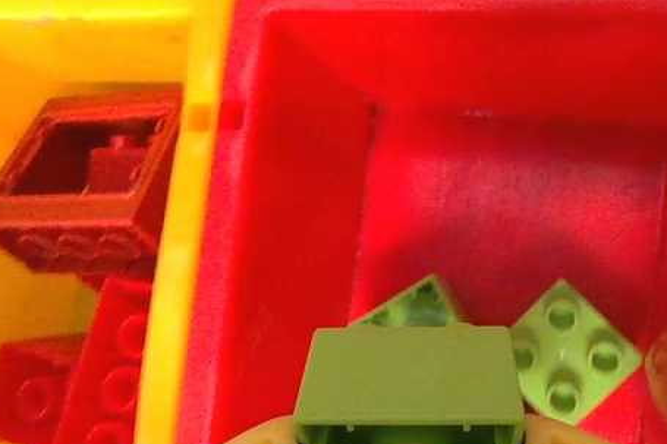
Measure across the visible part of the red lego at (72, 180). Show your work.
True span ≈ 6.2 cm
Edge pixels: (57, 271), (86, 96)
Apparent span = √((86 − 57)² + (271 − 96)²) = 177 px
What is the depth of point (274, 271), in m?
0.148
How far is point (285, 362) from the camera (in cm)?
15.7
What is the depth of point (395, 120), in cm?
20.2
